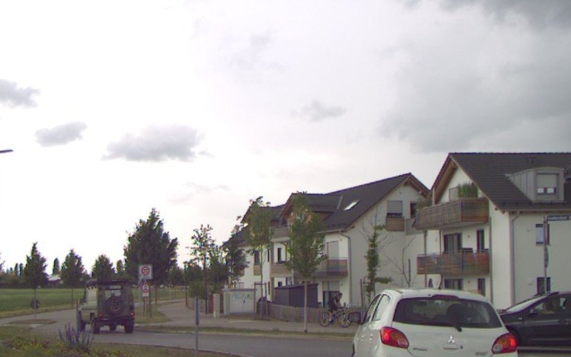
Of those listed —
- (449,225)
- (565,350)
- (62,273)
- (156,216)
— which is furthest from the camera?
(62,273)

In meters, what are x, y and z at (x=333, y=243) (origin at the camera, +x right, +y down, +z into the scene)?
(3.44, 4.76, 52.31)

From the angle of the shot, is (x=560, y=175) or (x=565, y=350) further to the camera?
(x=560, y=175)

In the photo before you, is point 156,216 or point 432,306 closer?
point 432,306

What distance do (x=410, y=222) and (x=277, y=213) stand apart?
1148 centimetres

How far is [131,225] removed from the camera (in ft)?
143

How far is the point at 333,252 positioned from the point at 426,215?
747 cm

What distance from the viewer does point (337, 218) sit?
50809 mm

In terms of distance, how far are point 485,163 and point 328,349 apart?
103 ft

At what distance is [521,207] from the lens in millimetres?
41125

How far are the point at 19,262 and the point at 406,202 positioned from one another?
112 feet

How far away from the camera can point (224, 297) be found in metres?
44.3

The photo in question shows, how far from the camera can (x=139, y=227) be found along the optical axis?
42.6 m

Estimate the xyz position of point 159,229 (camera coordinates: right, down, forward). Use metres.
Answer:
(-8.09, 3.12, 42.79)

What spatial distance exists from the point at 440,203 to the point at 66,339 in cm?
3644

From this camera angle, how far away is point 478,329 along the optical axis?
777 cm

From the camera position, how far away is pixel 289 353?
46.4 ft

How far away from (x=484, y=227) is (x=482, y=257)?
1.75m

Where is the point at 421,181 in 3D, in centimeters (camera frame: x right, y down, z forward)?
(998, 40, 5408)

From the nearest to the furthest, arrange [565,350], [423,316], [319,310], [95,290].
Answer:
[423,316] < [565,350] < [95,290] < [319,310]

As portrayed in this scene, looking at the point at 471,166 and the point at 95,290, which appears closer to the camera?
the point at 95,290

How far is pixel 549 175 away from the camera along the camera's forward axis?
4192 cm

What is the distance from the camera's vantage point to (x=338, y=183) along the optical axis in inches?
2387
